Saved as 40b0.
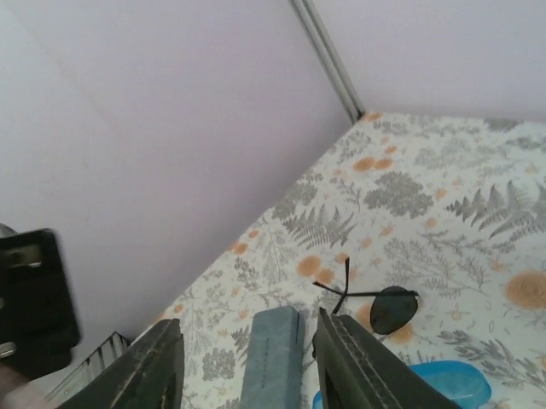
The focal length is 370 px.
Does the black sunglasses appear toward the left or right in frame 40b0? right
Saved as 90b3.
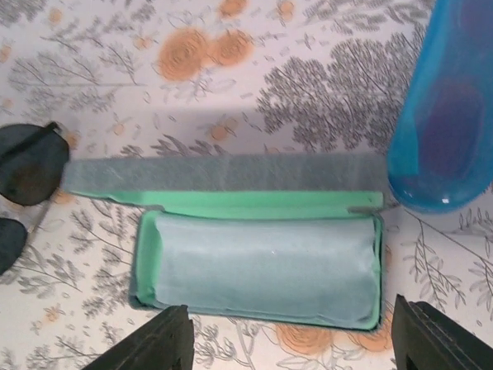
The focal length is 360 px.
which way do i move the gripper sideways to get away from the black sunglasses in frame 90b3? right
